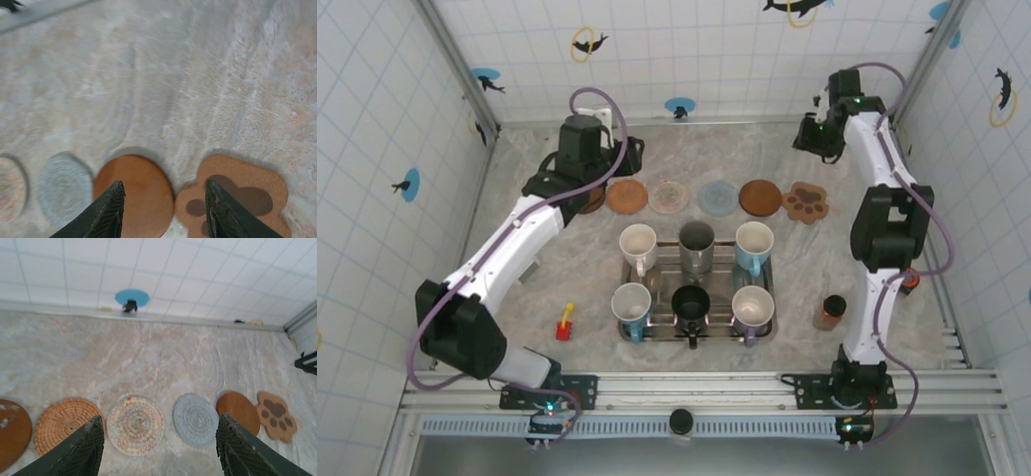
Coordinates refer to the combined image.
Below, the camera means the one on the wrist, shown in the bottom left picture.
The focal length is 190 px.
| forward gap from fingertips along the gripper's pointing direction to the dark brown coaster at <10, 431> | 130 mm. |
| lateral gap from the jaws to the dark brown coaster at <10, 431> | Left by 220 mm. |
